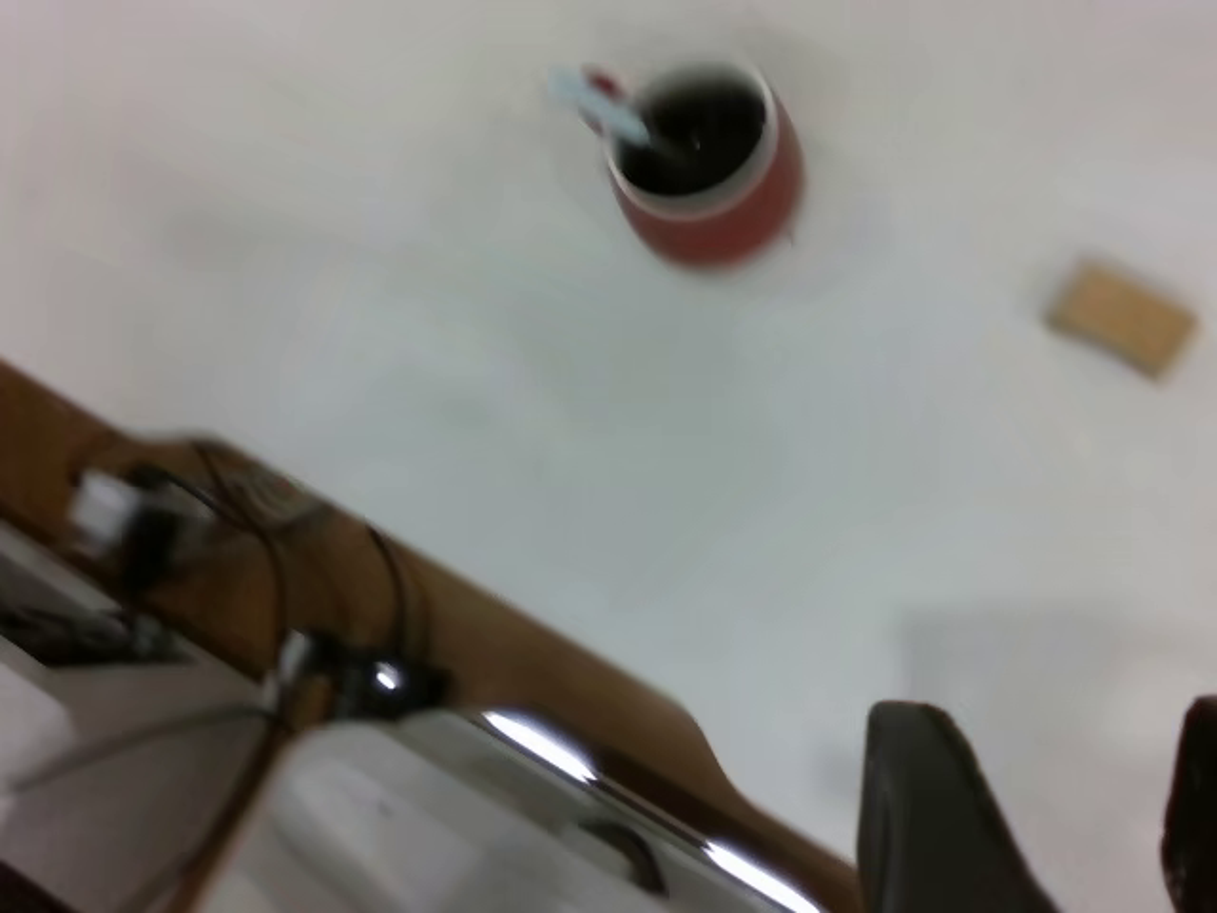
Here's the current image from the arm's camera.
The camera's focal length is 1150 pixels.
If the block near <1105, 305> were picked up and set down at the coffee, it would have traveled across the image to the left.
To reach the block near <1105, 305>, the cup would have to move horizontally in the image, toward the right.
In image terms, the vertical direction the coffee must move to reach the block near <1105, 305> is down.
